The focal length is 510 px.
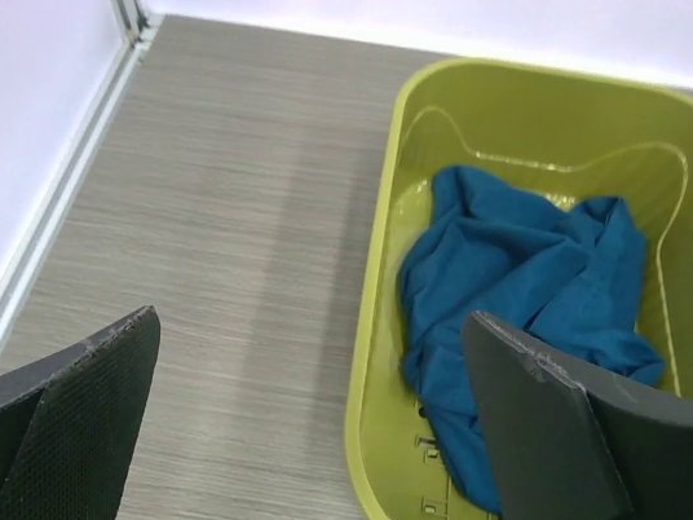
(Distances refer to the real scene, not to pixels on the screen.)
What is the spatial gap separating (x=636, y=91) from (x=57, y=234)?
0.551 meters

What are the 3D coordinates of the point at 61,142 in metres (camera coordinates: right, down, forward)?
(-0.341, -0.140, 0.591)

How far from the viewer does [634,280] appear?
47.0 cm

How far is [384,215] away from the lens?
33.3 cm

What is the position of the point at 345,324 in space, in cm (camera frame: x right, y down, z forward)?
(-0.1, 6.0, 47.8)

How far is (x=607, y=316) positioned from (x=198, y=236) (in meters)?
0.389

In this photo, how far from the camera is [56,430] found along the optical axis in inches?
3.49

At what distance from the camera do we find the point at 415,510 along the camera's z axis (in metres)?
0.391

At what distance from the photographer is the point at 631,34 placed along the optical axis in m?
0.633

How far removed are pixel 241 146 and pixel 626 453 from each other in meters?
0.543

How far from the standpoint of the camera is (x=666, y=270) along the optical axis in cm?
46.4

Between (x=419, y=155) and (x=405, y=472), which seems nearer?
(x=405, y=472)

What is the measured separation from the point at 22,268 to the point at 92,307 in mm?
114

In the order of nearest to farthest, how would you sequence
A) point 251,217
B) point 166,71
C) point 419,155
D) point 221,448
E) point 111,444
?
point 111,444, point 221,448, point 419,155, point 251,217, point 166,71

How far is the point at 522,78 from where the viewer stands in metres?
0.427

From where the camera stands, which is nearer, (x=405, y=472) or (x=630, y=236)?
(x=405, y=472)

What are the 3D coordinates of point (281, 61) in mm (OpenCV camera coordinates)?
(-83, -251, 638)

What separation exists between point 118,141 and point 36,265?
16.6 centimetres

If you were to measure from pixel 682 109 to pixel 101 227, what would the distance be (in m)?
0.541

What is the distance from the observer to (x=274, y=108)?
60.0cm

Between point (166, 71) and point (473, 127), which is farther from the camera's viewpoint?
point (166, 71)

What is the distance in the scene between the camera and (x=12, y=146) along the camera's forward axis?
0.510 m

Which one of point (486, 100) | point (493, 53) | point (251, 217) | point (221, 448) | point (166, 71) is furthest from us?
point (493, 53)
